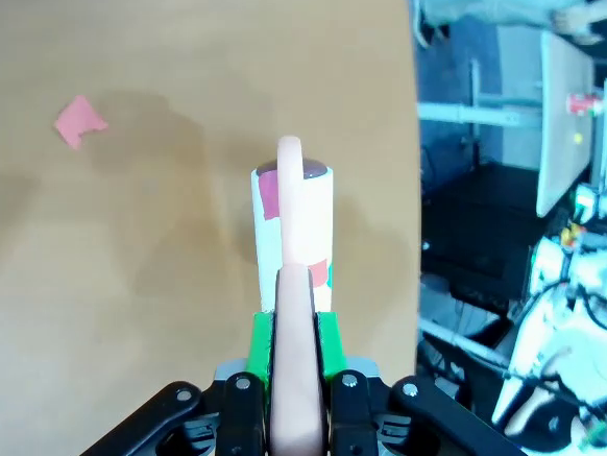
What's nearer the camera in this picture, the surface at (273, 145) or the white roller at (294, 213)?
white roller at (294, 213)
